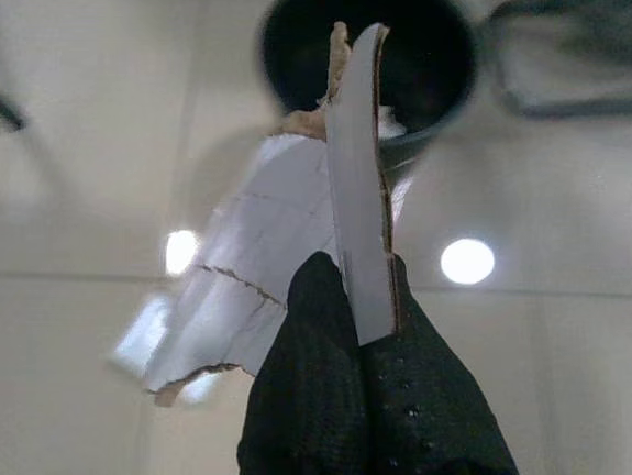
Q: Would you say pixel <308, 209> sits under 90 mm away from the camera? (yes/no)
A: No
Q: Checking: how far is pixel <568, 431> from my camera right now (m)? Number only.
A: 0.605
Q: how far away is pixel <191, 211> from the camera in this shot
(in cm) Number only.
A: 68.4
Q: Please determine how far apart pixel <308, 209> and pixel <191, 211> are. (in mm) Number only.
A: 557
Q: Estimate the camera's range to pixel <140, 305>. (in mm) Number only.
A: 636
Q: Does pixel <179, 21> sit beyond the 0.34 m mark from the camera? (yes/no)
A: Yes
